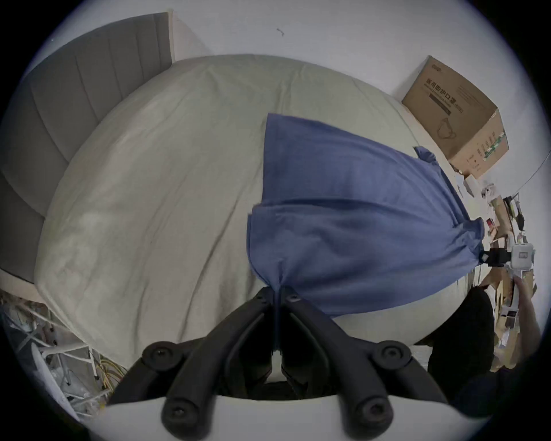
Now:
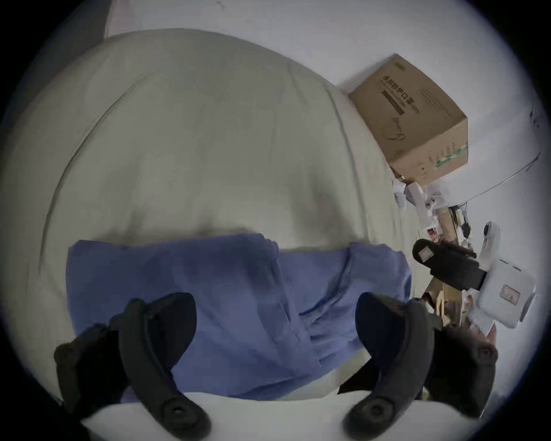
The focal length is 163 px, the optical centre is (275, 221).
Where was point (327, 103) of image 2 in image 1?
[396, 117]
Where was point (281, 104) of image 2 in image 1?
[379, 126]
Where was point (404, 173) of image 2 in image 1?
[461, 167]
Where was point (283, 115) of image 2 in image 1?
[384, 134]
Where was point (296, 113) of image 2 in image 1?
[388, 132]
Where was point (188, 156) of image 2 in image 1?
[362, 161]
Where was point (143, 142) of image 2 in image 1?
[336, 150]
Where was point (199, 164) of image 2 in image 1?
[368, 165]
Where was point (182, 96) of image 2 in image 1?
[333, 122]
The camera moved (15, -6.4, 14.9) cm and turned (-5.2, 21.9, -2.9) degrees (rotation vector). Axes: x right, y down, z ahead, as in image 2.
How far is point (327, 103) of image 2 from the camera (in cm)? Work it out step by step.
Match in image 1: (396, 117)
Lens distortion: too large to triangulate
Depth: about 43.1 cm
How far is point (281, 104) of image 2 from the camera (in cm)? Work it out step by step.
Match in image 1: (379, 126)
Lens distortion: too large to triangulate
Depth: about 27.1 cm
